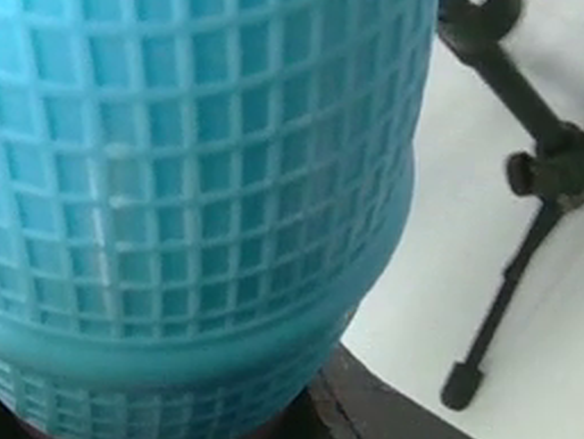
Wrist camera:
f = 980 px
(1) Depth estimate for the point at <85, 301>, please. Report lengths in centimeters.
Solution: 7.4 cm.
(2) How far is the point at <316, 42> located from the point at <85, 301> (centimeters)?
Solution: 2.7 cm.
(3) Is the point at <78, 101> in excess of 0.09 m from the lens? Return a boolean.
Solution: False
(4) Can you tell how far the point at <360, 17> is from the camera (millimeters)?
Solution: 66 mm.
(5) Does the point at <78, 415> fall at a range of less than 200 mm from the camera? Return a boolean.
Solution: True
